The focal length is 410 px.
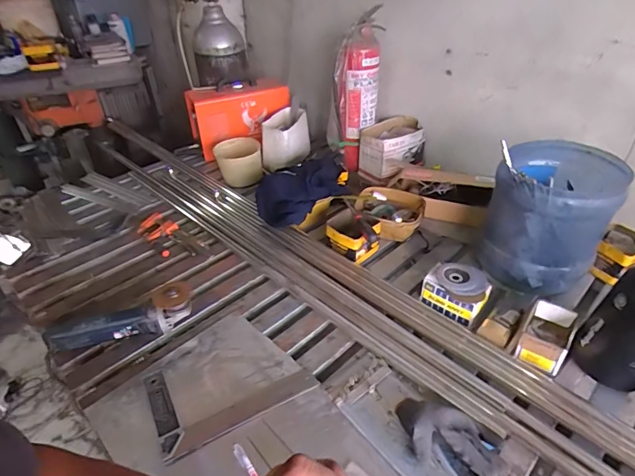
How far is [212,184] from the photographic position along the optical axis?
137.2 centimetres

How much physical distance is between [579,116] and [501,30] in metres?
0.305

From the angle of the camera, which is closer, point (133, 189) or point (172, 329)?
point (172, 329)

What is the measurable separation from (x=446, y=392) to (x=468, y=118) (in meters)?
0.861

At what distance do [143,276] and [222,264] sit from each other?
205mm

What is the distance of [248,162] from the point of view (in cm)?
137.7

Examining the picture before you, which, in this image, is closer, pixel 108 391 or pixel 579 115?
pixel 108 391

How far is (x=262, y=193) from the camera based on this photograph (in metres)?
1.130

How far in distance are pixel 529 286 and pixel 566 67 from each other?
563mm

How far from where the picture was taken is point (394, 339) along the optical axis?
87.1 cm

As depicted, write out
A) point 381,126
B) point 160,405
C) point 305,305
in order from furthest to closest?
point 381,126 → point 305,305 → point 160,405

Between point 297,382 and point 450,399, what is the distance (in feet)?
0.950

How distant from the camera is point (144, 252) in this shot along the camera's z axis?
1.114m

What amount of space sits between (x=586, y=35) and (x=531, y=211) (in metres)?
0.491

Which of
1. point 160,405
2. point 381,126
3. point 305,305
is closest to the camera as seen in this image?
point 160,405

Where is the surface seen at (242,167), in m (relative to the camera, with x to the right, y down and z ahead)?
(-0.257, -0.243, 1.401)

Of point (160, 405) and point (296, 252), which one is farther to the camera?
point (296, 252)

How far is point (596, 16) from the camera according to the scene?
0.923m

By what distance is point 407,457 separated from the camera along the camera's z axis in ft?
2.233

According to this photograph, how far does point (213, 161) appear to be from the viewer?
1.494 m

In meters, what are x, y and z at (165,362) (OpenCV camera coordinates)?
(-0.319, 0.261, 0.851)

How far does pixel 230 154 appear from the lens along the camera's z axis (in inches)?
53.19

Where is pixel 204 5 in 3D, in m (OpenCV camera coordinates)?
(-0.369, -0.760, 1.327)
